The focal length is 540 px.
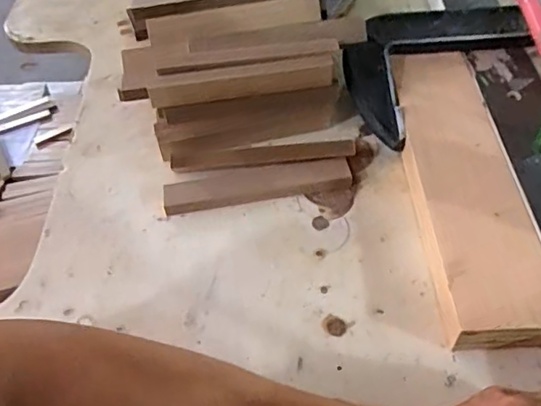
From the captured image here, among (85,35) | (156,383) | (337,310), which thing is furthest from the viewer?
(85,35)

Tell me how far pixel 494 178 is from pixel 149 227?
1.028ft

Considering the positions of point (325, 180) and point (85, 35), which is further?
point (85, 35)

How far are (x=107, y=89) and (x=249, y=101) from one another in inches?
7.53

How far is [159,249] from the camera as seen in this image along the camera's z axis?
1.614ft

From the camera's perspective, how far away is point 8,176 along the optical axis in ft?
5.42

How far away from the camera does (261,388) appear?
0.34 meters

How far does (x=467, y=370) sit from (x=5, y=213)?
4.922 feet

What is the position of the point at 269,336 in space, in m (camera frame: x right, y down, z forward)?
(-0.001, 0.105, 0.434)

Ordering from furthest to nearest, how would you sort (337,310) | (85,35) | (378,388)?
(85,35), (337,310), (378,388)

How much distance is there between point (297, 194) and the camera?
51.7 centimetres

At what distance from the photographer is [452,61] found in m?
0.58

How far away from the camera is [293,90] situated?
1.757ft

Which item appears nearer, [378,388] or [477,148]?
[378,388]

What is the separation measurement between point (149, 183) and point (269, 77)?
0.513 feet

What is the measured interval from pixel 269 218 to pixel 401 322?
14.8 cm

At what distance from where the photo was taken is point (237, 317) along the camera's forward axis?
0.45m

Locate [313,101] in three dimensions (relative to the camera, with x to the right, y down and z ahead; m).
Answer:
(0.044, -0.104, 0.554)

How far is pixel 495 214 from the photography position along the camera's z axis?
1.494 ft

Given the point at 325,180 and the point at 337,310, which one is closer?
the point at 337,310

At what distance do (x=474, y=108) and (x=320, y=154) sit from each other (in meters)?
0.16

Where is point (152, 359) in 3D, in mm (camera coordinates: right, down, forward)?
(-69, 92, 322)

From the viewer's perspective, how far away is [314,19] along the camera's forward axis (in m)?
0.55
